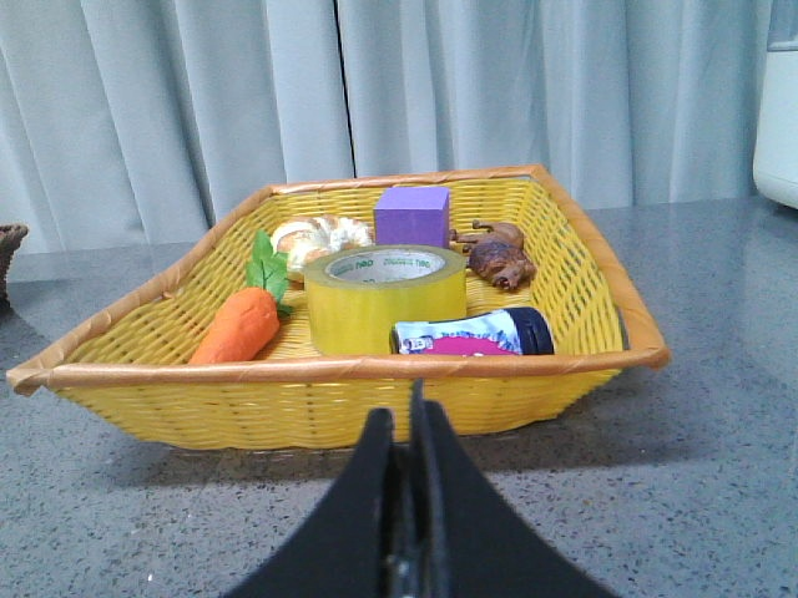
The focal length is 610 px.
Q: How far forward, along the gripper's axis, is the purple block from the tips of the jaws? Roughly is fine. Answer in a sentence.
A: The axial distance from the jaws to the purple block is 40 centimeters.
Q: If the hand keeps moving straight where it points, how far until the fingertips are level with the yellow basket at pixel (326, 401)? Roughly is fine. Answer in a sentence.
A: Moving straight along its axis, the tool tip reaches the level of the yellow basket after 14 centimeters.
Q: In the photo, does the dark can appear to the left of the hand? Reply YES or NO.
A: NO
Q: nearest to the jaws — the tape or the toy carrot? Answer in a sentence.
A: The fingertips lie closer to one of the tape and the toy carrot: the tape.
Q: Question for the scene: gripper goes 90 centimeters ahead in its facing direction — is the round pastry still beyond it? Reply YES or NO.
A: NO
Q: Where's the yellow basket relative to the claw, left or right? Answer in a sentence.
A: With the gripper as reference, the yellow basket sits to the left.
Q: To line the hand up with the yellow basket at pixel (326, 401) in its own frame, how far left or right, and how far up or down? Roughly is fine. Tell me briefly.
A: Move 3 centimeters to the left and 7 centimeters down.
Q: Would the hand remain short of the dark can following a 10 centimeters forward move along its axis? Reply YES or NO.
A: YES
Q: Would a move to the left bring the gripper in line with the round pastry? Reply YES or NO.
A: YES
